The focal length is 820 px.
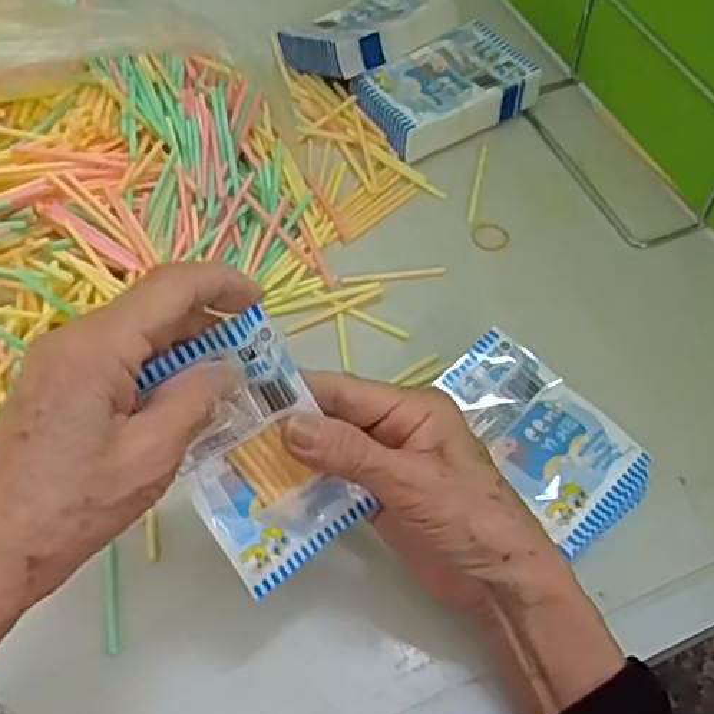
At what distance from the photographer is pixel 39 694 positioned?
34.8cm

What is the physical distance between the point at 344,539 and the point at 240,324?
0.13 m

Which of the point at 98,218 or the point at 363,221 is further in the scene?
the point at 363,221

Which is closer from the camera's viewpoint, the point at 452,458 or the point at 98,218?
the point at 452,458

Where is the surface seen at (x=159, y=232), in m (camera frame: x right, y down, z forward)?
(-0.111, -0.069, 0.470)

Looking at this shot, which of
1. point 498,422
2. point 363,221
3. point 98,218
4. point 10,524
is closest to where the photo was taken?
point 10,524

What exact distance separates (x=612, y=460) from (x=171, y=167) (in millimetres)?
297

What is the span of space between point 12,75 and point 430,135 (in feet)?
0.80

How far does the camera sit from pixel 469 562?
0.32 m

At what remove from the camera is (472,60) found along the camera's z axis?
0.55m

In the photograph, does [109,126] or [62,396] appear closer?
[62,396]

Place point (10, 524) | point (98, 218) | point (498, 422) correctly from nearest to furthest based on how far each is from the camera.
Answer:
point (10, 524) → point (498, 422) → point (98, 218)

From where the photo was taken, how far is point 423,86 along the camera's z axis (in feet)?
1.78

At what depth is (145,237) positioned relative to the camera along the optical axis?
18.13 inches

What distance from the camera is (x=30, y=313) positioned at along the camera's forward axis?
426 mm

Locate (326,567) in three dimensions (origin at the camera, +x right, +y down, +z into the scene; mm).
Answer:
(-15, 100, 384)

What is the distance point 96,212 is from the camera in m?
0.46

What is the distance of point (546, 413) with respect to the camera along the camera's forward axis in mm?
409

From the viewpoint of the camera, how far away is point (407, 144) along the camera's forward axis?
0.52m

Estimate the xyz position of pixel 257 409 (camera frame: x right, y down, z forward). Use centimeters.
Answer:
(-3.9, 2.1, 32.1)

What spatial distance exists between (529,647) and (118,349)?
19.9 centimetres

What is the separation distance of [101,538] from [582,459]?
0.773ft

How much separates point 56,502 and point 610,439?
0.27 meters
